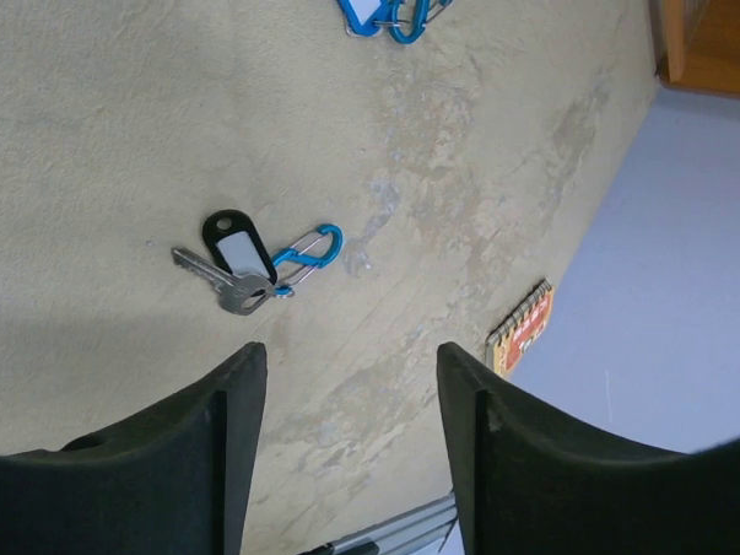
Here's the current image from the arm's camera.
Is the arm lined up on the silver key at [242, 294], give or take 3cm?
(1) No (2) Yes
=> 1
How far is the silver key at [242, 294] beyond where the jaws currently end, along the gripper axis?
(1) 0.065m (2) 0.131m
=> 1
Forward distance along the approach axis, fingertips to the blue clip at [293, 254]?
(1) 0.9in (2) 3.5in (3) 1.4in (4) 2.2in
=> 2
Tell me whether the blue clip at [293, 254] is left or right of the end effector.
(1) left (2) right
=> 1
